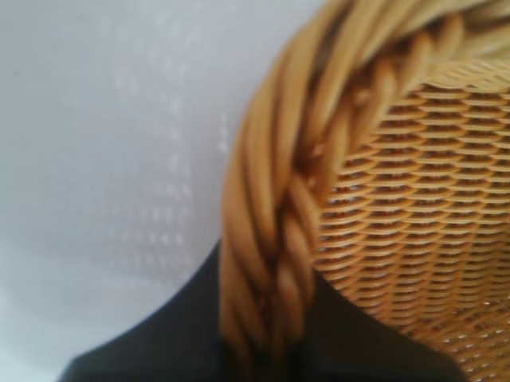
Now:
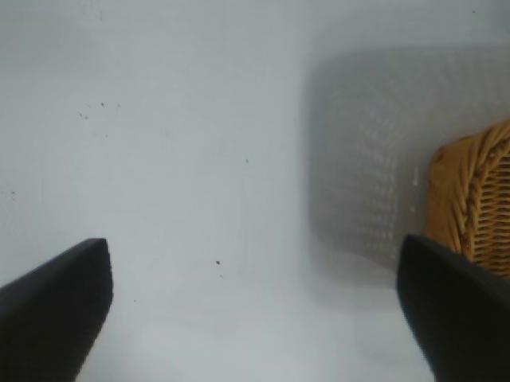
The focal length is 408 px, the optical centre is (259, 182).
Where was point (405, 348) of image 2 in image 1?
out of view
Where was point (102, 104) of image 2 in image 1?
out of view
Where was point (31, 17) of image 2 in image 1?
out of view
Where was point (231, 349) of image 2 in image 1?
out of view
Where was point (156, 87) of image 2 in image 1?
out of view
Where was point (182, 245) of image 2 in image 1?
out of view
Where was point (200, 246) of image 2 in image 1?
out of view
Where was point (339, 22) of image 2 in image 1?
out of view
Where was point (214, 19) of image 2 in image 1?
out of view
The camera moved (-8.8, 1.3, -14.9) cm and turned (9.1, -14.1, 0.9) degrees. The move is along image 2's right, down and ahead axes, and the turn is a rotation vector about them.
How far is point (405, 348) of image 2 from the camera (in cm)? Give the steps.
Match in image 1: out of view, so can't triangulate
Estimated depth ≈ 34.3 cm
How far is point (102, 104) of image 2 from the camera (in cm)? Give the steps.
Match in image 1: out of view, so can't triangulate
Estimated depth ≈ 26.1 cm
